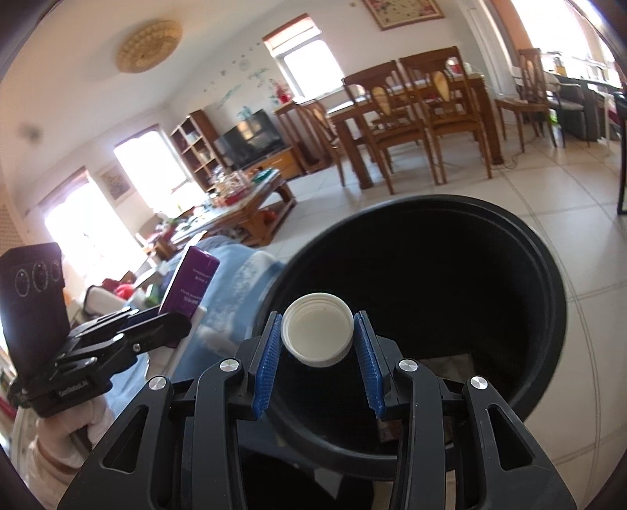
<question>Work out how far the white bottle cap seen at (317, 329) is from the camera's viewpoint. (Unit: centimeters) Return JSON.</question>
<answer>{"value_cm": 11.2}</answer>
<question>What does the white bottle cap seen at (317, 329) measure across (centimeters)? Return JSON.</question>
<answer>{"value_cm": 3.5}</answer>
